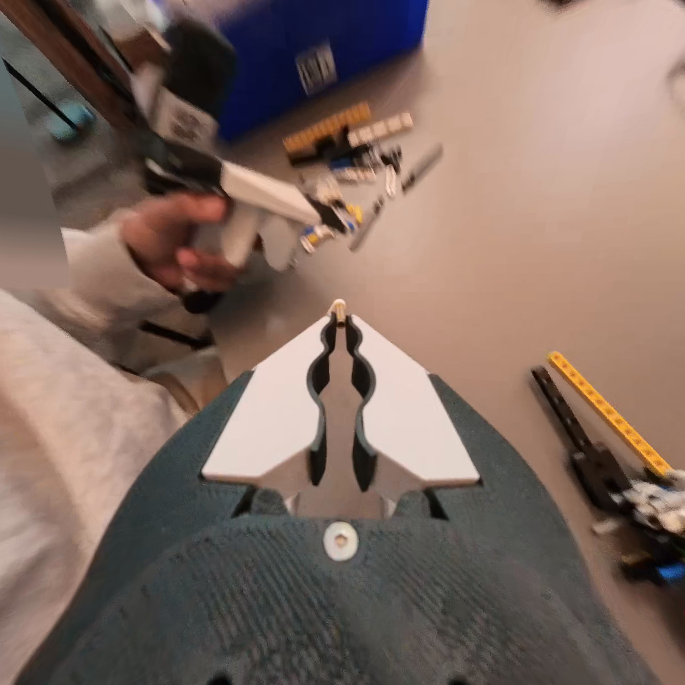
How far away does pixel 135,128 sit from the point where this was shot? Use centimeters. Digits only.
144.8
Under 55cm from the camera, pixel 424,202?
Yes
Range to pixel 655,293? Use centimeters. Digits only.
23.7
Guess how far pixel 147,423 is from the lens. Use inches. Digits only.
10.3
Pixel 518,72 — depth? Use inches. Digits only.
12.2
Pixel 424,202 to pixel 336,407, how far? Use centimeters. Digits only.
22.5
